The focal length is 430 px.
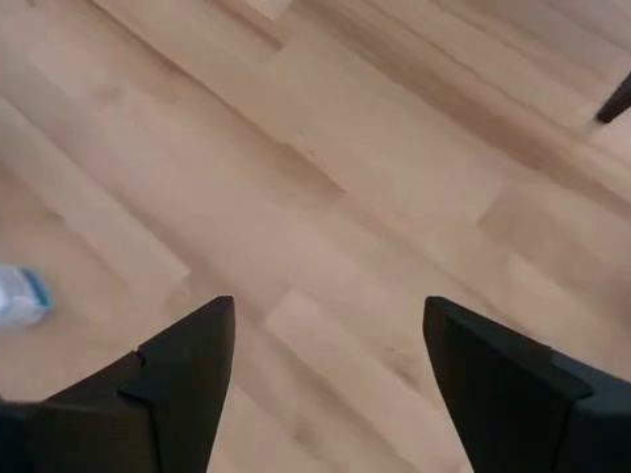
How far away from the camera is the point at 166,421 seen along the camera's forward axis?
0.062 metres

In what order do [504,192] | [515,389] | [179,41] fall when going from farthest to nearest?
[179,41] → [504,192] → [515,389]

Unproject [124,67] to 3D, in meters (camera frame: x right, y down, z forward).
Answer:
(-0.194, -0.171, 0.421)

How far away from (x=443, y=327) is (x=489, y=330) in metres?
0.012

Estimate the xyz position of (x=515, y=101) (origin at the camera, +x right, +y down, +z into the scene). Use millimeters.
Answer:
(178, -120, 387)

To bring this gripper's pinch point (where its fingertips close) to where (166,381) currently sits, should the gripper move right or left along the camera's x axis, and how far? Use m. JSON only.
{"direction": "left", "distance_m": 0.027}

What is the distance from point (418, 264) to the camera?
1.189 ft

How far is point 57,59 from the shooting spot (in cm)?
42.9

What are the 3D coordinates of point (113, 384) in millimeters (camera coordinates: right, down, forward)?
(-29, 22, 60)

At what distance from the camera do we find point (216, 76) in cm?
41.2

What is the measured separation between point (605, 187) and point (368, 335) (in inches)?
9.22

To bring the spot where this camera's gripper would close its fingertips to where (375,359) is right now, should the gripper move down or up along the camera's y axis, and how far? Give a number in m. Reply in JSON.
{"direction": "down", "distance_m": 0.081}

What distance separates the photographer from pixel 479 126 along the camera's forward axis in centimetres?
38.4

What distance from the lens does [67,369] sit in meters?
0.362

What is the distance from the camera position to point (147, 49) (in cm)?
42.3

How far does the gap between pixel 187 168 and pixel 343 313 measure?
7.69 inches

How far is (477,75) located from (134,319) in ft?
1.243

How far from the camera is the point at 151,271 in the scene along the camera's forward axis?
37.6cm

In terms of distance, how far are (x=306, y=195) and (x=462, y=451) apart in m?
0.241

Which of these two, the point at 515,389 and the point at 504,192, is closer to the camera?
the point at 515,389

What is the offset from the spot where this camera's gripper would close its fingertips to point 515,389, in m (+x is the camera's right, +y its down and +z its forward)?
(0.028, 0.006, -0.038)

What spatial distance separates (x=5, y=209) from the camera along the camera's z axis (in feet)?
1.306

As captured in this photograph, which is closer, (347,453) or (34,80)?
(347,453)

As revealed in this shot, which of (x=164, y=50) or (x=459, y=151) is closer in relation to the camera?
(x=459, y=151)

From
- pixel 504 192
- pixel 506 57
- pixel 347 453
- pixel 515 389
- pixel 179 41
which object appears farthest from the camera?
pixel 179 41

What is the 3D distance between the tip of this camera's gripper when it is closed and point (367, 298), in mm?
255

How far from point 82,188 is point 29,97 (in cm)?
12.2
